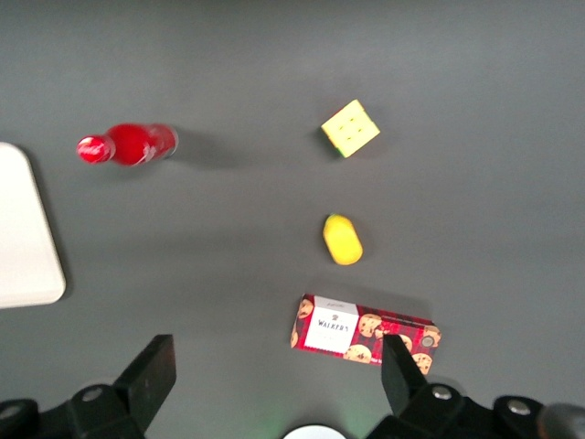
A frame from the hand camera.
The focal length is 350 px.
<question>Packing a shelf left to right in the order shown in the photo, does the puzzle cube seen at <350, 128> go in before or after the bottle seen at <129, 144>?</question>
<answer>After</answer>
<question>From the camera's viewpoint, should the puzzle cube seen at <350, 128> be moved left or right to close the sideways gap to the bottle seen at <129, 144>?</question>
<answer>Left</answer>
